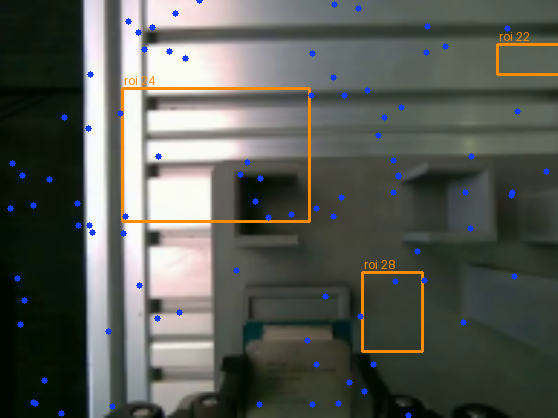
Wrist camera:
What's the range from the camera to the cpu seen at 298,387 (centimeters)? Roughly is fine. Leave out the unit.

15

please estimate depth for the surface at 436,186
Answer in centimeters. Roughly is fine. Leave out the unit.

22

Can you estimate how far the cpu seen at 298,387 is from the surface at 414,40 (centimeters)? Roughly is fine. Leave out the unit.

20

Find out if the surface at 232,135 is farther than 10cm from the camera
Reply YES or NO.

YES.

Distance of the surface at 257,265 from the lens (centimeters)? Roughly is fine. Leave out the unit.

22

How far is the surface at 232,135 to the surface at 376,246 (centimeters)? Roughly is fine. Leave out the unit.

11

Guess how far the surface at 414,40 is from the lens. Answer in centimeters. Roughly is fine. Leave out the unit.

23

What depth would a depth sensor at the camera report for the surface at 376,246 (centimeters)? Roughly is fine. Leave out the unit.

22

